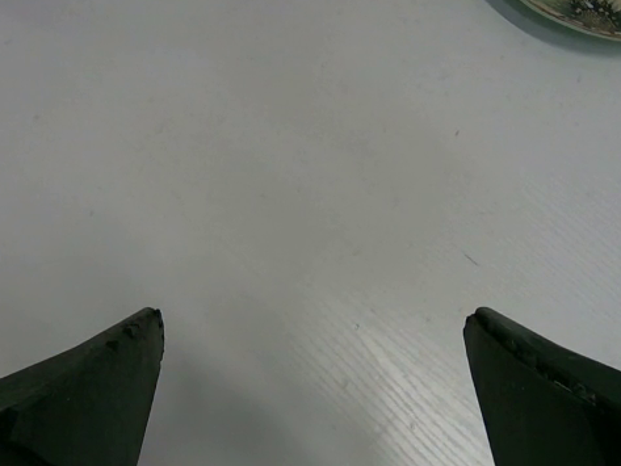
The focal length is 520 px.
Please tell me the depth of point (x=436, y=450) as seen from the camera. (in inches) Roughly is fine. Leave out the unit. 10
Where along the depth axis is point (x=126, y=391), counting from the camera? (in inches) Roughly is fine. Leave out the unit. 5
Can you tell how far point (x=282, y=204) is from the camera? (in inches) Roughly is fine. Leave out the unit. 12
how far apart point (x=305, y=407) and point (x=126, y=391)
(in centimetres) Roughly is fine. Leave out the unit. 16
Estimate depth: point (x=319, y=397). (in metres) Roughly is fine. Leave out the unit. 0.27
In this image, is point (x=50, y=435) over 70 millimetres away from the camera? Yes.
